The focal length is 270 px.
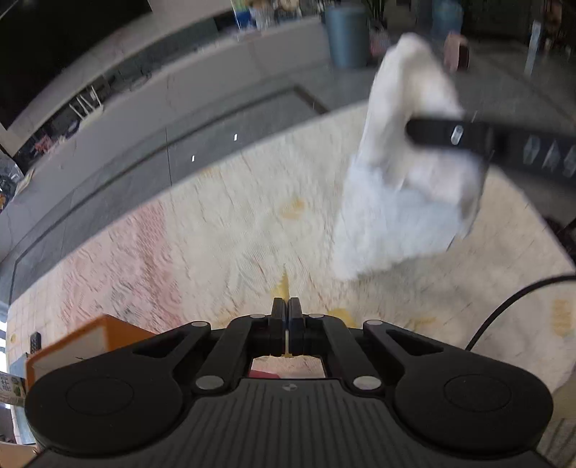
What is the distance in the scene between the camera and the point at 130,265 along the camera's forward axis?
0.39 m

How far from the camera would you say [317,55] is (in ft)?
4.62

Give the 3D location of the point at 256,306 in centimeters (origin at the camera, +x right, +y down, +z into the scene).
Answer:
(-3.9, 7.8, 31.5)

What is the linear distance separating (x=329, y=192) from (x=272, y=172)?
0.10 m

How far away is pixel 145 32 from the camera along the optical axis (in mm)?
1066

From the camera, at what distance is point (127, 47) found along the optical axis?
1085 millimetres

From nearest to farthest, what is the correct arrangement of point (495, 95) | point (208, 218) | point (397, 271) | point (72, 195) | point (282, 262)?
point (397, 271) → point (282, 262) → point (208, 218) → point (495, 95) → point (72, 195)

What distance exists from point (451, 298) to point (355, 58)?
1.56 metres

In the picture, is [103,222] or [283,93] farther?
[283,93]

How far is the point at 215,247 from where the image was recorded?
373 mm

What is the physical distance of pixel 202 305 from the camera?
0.33 metres

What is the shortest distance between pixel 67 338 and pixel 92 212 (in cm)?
131.6

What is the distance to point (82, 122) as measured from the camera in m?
1.19

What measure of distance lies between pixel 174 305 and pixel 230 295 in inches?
3.34

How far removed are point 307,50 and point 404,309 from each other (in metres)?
1.66

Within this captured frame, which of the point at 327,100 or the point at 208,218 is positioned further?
the point at 327,100

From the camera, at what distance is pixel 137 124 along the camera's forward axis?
1.32m

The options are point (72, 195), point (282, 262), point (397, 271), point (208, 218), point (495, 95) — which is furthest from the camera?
point (72, 195)

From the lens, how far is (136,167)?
1.29 metres

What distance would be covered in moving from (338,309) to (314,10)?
6.015 feet

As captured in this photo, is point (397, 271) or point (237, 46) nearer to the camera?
point (397, 271)

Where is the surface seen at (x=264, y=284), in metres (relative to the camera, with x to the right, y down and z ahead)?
(-0.030, 0.054, 0.328)

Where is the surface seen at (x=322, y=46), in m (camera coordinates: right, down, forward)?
(0.210, -1.228, 1.364)
